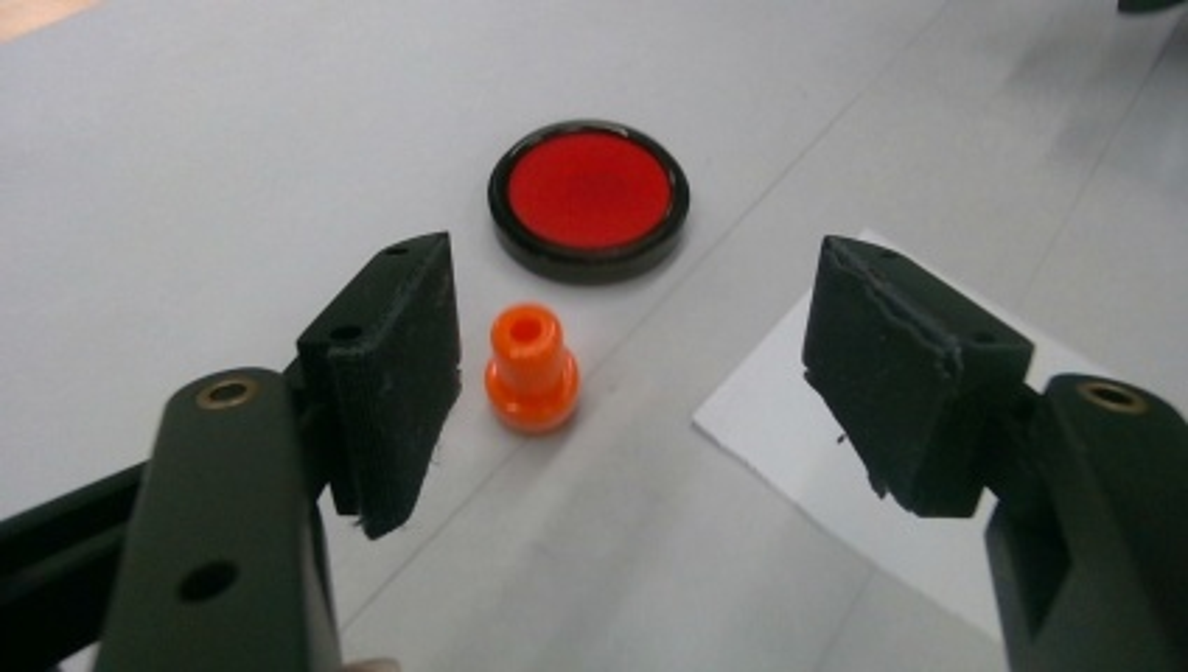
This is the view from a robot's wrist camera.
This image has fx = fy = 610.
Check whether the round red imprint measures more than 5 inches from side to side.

no

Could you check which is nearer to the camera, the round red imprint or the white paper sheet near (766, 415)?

the white paper sheet

